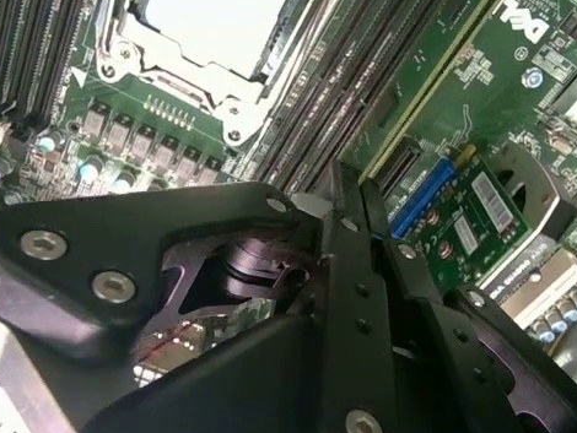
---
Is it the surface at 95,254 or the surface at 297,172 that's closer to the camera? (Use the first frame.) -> The surface at 95,254.
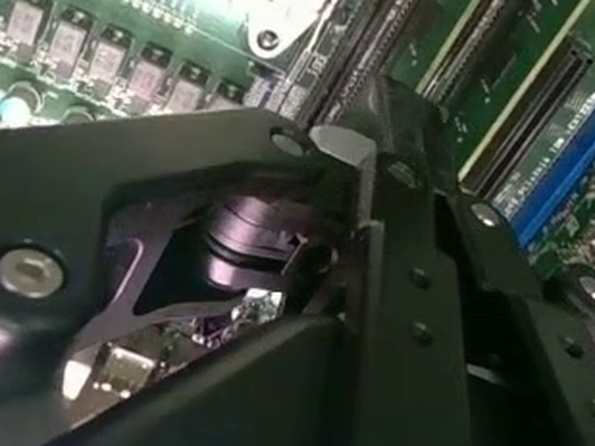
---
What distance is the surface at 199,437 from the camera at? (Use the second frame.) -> The surface at 199,437 sits about 71 mm away.
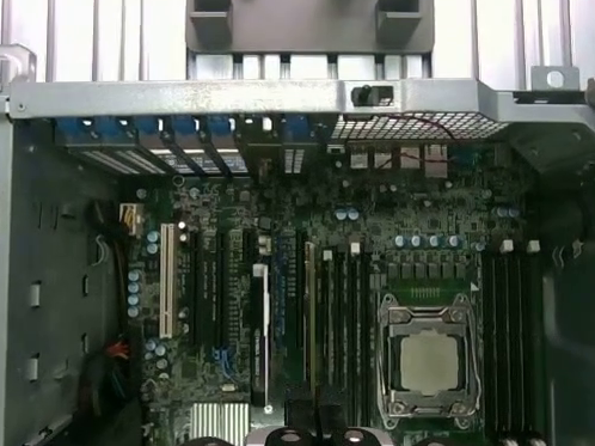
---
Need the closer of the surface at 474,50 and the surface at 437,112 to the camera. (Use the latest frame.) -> Should be the surface at 437,112.
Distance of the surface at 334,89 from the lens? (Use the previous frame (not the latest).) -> 194 mm.
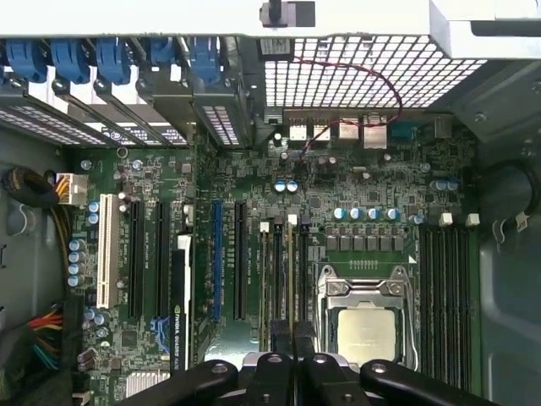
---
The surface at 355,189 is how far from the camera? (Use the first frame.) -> Its depth is about 154 mm.
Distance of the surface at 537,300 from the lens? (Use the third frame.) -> Estimated at 370 mm.
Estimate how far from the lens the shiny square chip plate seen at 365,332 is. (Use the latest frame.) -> Maybe 251 mm.
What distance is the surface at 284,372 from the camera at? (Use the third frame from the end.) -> About 82 mm.
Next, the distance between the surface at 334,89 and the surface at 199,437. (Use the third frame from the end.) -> Close to 135 mm.
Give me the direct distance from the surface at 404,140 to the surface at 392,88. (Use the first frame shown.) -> Roughly 32 mm.
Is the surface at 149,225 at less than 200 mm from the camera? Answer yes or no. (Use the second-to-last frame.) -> no
